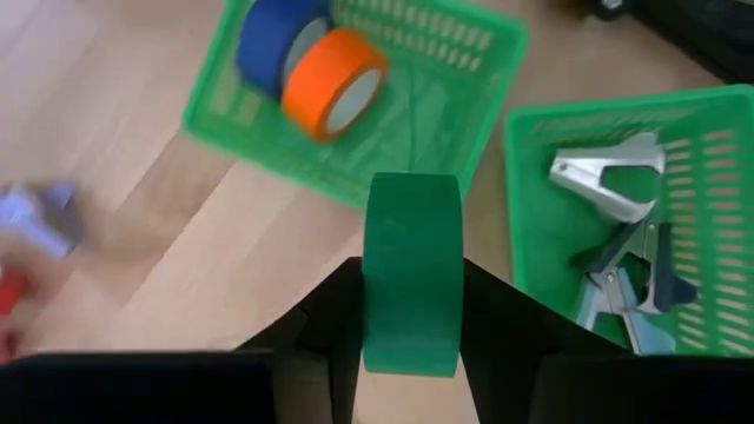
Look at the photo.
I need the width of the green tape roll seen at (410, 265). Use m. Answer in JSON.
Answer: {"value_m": 0.024}
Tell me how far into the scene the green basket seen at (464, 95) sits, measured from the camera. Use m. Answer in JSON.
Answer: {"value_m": 0.237}
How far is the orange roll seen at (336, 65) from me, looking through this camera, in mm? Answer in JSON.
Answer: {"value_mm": 187}
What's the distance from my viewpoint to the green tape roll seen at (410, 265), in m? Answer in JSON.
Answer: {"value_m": 0.093}
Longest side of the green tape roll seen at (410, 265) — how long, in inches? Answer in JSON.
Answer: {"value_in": 2.2}
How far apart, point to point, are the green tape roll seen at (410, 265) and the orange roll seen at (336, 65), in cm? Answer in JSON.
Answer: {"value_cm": 13.0}
